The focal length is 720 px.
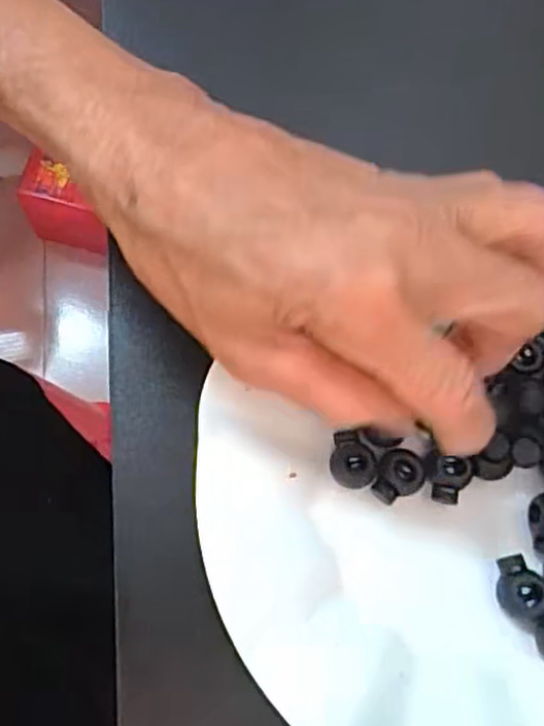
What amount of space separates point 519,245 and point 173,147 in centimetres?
10.0

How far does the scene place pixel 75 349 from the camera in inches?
46.07

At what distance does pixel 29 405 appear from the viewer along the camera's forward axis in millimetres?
465

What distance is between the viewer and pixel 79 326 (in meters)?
1.160

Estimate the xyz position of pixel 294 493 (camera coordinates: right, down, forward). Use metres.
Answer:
(0.005, 0.043, 0.253)

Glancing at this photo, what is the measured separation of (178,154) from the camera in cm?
19.4

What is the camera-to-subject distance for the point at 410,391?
19.9 centimetres

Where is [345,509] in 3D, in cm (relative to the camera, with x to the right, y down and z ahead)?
(2.3, 4.8, 25.9)

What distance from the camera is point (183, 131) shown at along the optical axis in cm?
19.7

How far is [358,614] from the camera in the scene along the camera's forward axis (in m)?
0.248

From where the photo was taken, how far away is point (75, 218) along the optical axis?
0.996 m

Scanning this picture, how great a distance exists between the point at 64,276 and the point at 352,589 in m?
0.978

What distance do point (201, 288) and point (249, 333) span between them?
0.018 meters

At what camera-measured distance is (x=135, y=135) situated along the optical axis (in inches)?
7.72

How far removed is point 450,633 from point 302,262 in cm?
14.0

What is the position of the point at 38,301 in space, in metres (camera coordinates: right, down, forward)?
(-0.392, -0.108, 1.142)
